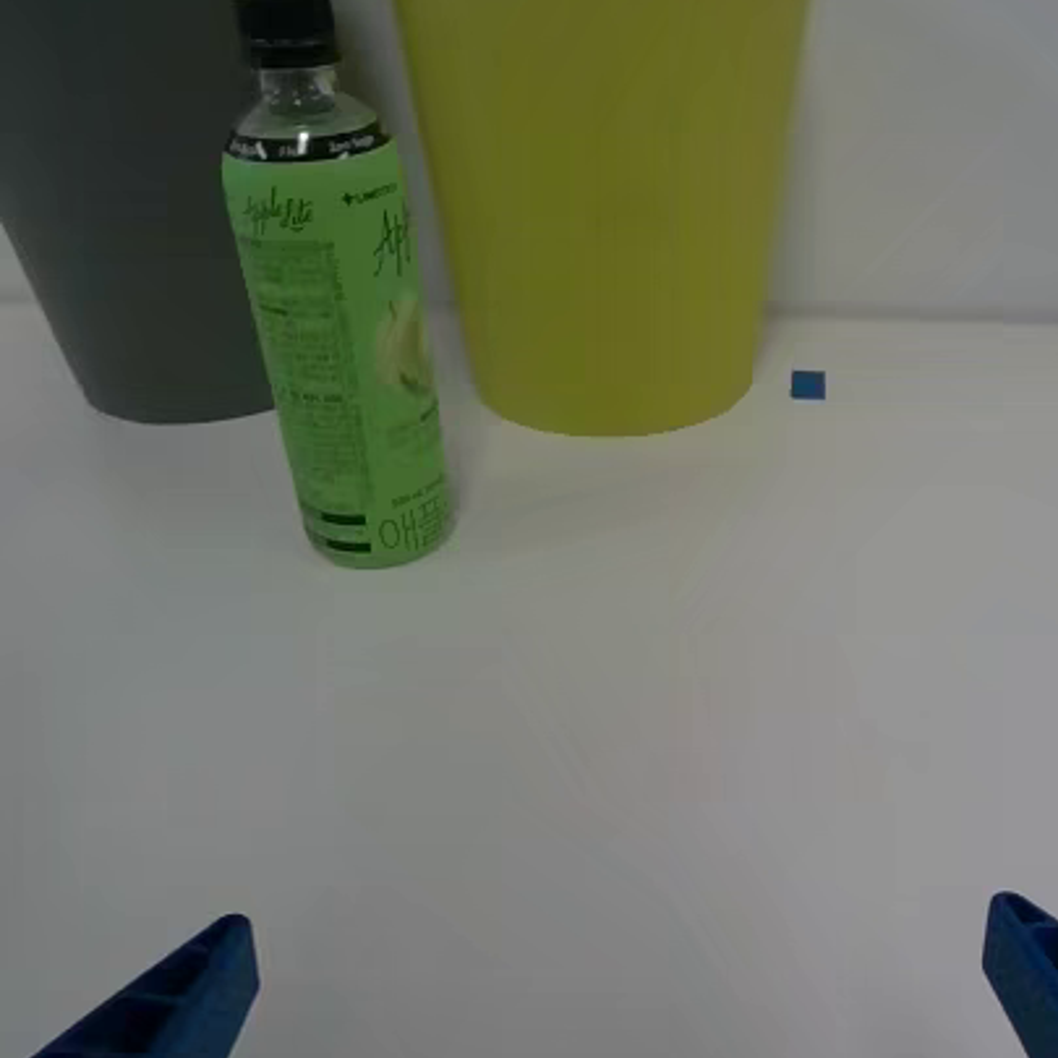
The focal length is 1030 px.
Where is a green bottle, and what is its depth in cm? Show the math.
Pixel: (340, 306)
Opposite edges: (247, 290), (417, 261)
Size in pixels = sqrt((417 - 247)^2 + (290 - 261)^2) = 172 px
Physical size ≈ 6.2 cm
Distance from the camera = focal length * physical size / size in pixels = 1030 * 6.2 / 172 = 37.1 cm
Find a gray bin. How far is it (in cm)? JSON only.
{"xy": [158, 163], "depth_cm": 46.1}
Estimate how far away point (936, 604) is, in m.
0.401
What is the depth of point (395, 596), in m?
0.412
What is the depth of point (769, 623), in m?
0.394
